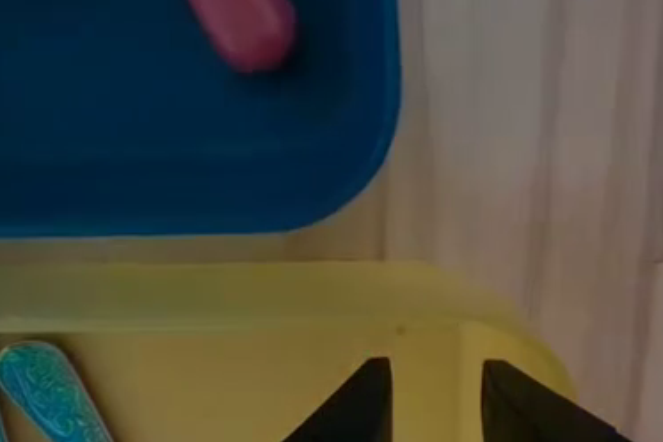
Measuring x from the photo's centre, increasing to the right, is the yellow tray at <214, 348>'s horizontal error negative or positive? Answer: negative
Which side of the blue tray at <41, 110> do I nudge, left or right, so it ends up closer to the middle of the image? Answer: left
